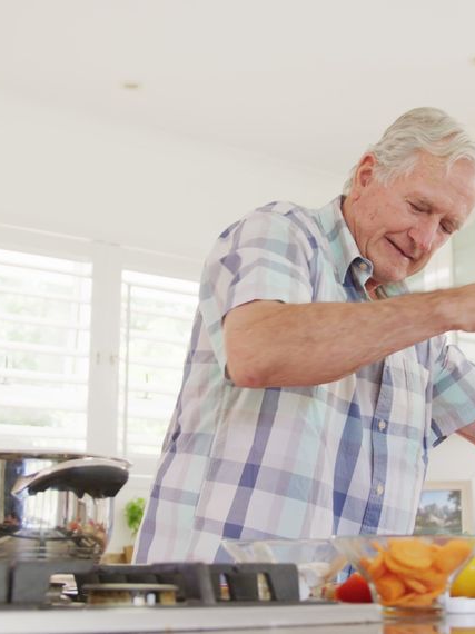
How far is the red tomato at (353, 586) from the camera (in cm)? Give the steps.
Edges: (334, 593), (372, 593)
Physical span ≈ 3.5 cm
Span in the image = 372 − 334 = 38 px
Focal length ≈ 1030 px
Distance = focal length × physical span / span in the image = 1030 × 3.5 / 38 = 94.9 cm
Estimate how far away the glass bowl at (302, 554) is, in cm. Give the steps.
Edges: (234, 561), (349, 561)
Physical span ≈ 10.3 cm
Span in the image = 349 − 234 = 115 px
Distance = focal length × physical span / span in the image = 1030 × 10.3 / 115 = 92.3 cm
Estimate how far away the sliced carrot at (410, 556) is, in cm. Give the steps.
Edges: (390, 554), (431, 554)
Physical span ≈ 3.3 cm
Span in the image = 431 − 390 = 41 px
Distance = focal length × physical span / span in the image = 1030 × 3.3 / 41 = 82.9 cm
